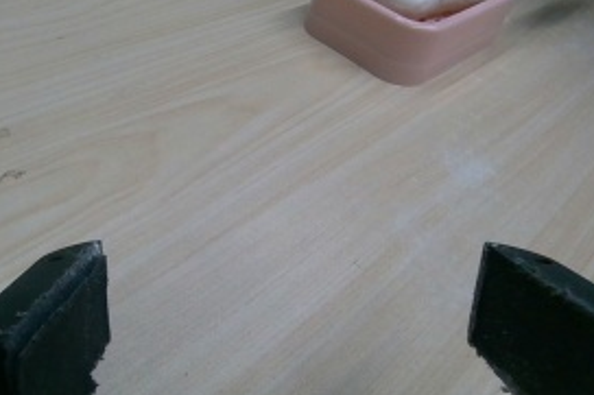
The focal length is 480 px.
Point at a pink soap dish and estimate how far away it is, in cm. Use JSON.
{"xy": [405, 49], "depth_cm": 25.8}
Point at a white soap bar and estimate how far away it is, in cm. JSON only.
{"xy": [420, 3], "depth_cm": 25.8}
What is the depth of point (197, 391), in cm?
14.7
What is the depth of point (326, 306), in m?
0.173
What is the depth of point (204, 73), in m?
0.252
